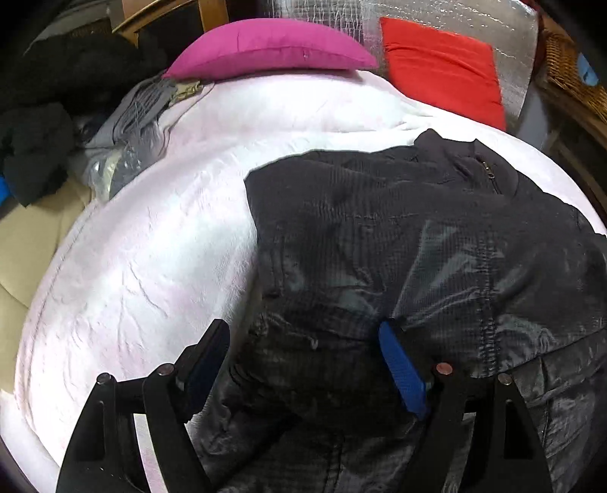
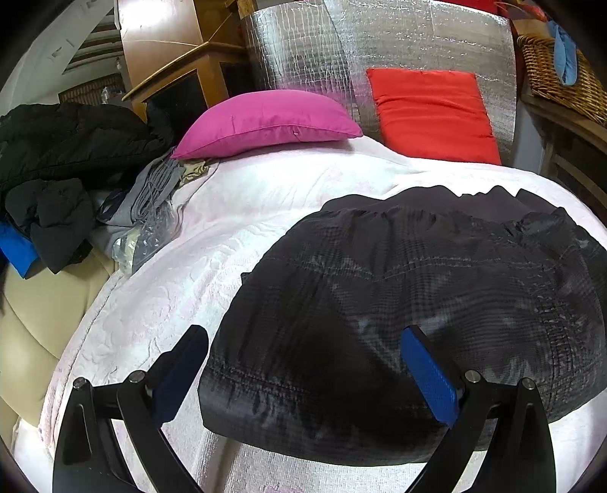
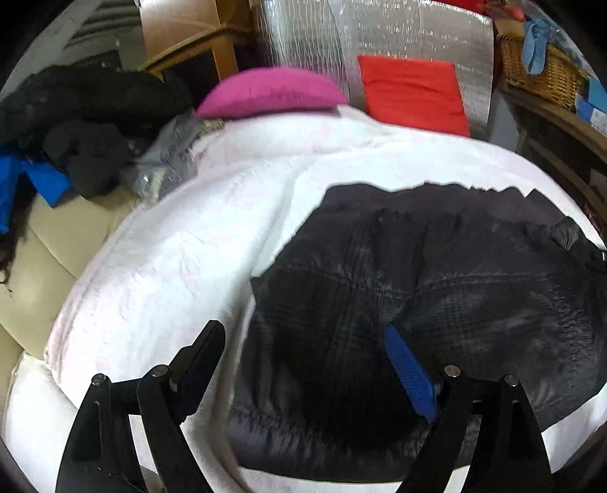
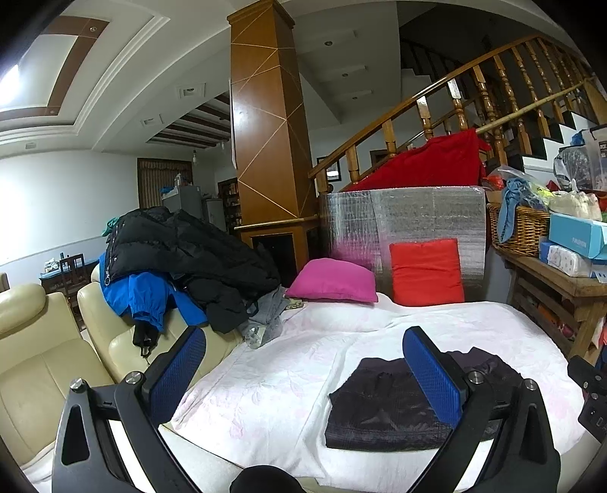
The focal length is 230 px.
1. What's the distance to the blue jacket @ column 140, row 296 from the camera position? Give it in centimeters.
55.9
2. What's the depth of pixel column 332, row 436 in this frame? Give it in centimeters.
38.4
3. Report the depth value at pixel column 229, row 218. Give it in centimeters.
523.2
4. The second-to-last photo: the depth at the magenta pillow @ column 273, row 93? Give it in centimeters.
46.5
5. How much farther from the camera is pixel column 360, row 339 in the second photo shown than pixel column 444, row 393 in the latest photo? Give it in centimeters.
7.5
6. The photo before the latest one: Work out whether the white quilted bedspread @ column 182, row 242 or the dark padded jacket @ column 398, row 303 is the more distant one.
white quilted bedspread
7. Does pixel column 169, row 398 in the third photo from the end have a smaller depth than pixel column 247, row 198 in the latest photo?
yes
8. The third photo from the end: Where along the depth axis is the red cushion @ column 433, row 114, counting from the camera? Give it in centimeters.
51.1
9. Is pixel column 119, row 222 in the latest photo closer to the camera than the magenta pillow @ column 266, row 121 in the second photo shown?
no
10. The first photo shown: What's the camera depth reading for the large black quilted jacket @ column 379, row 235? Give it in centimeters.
12.8
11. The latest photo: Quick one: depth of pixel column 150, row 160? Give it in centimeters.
371.8
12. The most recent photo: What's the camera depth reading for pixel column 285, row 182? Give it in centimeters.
124.1
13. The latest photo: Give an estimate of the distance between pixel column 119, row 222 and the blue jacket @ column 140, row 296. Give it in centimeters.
38.9
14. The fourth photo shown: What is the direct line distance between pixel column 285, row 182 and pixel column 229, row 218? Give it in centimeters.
433.6
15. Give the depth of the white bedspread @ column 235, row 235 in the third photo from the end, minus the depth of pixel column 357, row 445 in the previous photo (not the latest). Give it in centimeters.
28.7
